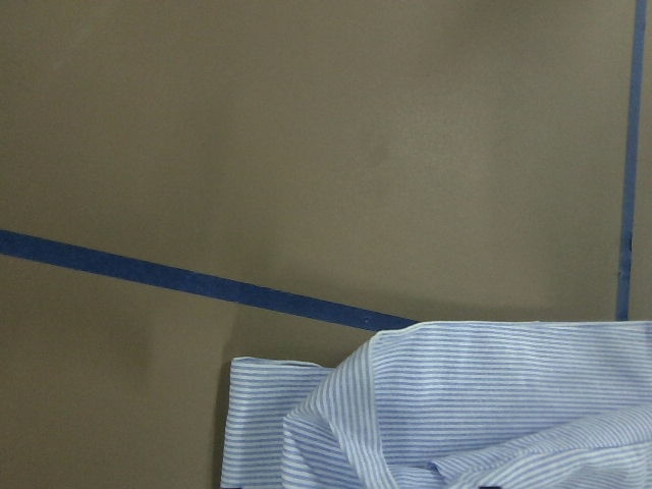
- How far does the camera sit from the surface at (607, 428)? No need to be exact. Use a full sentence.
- The surface at (607, 428) appears at a camera distance of 233 mm.
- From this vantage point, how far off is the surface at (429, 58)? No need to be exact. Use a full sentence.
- From the lens, the surface at (429, 58) is about 268 mm away.
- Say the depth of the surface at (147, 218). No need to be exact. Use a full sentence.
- The range from the camera to the surface at (147, 218) is 210 mm.
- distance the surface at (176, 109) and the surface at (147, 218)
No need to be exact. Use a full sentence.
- The vector from the surface at (176, 109) to the surface at (147, 218) has a length of 53 mm.
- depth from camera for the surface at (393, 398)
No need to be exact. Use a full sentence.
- The distance from the camera to the surface at (393, 398) is 214 mm.
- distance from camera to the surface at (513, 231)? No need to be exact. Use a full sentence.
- Relative to the camera, the surface at (513, 231) sits at a depth of 270 mm.
